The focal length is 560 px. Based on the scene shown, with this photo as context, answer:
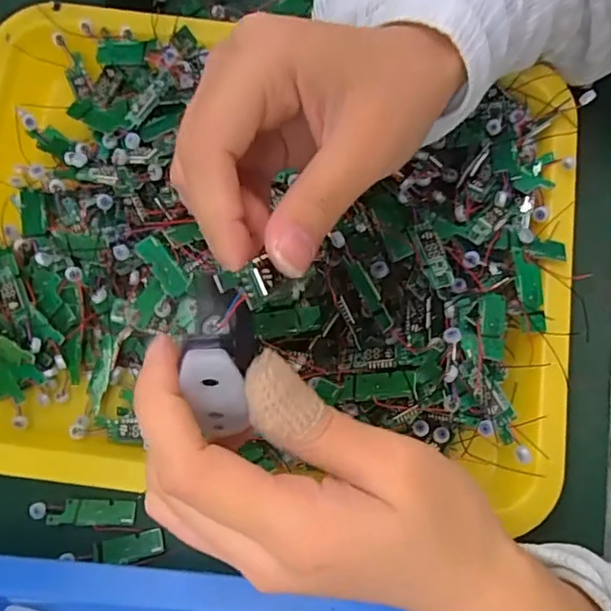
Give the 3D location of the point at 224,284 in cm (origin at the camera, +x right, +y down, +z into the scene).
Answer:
(-2.2, -0.5, 15.3)

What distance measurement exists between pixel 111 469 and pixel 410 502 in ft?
0.553

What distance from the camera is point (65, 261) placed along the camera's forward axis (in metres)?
0.307

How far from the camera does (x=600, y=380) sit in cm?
29.8

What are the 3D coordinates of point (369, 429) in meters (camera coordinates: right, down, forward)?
(0.019, 0.037, 0.160)

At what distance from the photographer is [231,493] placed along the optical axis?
0.443ft

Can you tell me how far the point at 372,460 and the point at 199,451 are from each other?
0.048 m

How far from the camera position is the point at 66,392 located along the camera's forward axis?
0.297 m

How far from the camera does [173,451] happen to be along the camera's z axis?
13.6 centimetres

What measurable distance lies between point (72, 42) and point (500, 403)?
1.013 feet

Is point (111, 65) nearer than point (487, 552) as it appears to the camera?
No

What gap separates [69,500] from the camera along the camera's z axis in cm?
28.2

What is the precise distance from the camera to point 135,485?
25.7cm

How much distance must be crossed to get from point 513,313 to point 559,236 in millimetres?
46

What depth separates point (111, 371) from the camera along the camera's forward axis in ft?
0.953

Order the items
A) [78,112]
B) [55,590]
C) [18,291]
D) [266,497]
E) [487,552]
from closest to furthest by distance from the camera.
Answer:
[266,497] < [487,552] < [55,590] < [18,291] < [78,112]

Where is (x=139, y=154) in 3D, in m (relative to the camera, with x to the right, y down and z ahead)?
(-0.088, -0.079, 0.308)

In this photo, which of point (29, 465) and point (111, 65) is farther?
point (111, 65)

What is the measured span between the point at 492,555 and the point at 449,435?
113 mm

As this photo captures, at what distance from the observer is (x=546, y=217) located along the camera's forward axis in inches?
11.54

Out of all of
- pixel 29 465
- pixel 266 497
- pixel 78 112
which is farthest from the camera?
pixel 78 112

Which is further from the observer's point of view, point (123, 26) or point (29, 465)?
point (123, 26)

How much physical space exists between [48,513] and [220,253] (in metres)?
0.202
